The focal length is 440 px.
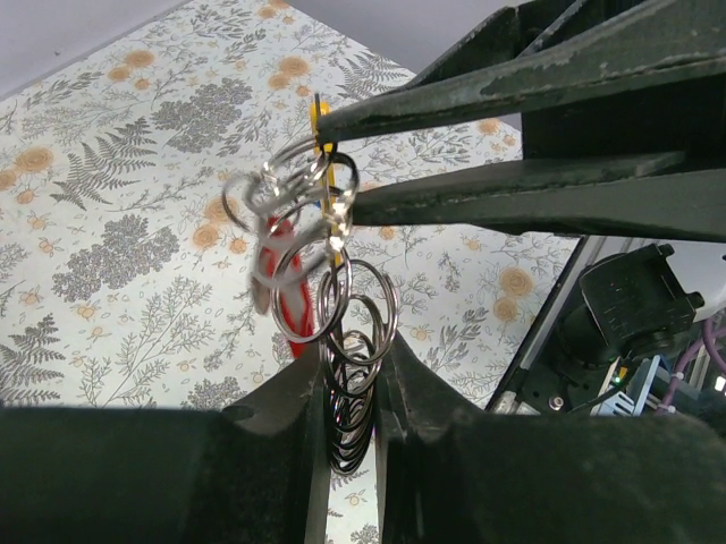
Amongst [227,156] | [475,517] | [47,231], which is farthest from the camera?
[227,156]

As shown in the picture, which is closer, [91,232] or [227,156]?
[91,232]

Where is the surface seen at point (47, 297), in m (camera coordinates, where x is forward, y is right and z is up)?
(0.448, -0.327, -0.020)

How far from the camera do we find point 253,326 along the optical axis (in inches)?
18.01

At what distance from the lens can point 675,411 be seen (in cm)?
46.0

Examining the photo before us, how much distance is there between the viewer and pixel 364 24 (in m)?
0.724

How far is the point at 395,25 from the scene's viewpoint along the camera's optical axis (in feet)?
2.288

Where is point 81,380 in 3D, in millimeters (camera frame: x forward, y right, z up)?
(413, -269, -97)

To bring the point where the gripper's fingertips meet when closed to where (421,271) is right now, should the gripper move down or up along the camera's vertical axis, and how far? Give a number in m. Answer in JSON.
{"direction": "up", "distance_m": 0.026}

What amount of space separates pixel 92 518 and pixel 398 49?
2.615ft

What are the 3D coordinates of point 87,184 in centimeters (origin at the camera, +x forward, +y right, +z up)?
(52.0, -33.0, 11.2)

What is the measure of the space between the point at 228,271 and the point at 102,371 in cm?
15.5

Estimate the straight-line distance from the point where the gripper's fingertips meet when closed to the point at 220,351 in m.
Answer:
0.329

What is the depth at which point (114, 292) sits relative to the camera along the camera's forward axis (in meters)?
0.458

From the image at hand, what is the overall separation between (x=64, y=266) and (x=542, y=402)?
20.48 inches

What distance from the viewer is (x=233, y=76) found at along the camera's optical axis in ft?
2.088

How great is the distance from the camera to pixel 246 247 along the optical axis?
0.501 m

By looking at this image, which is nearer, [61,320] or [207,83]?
[61,320]

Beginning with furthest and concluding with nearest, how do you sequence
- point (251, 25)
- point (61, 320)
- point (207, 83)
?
point (251, 25), point (207, 83), point (61, 320)

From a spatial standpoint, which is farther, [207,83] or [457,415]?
[207,83]

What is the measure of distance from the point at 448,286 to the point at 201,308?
271 millimetres

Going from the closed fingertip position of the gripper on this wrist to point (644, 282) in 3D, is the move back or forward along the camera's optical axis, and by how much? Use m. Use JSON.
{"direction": "forward", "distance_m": 0.216}

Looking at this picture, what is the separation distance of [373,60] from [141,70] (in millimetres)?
343

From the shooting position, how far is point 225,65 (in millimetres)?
647

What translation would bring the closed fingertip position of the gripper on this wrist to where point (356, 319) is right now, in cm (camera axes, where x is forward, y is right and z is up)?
(32.9, -0.6, -2.6)

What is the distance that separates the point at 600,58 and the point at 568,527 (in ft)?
0.267

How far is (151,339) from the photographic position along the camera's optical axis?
43.9 cm
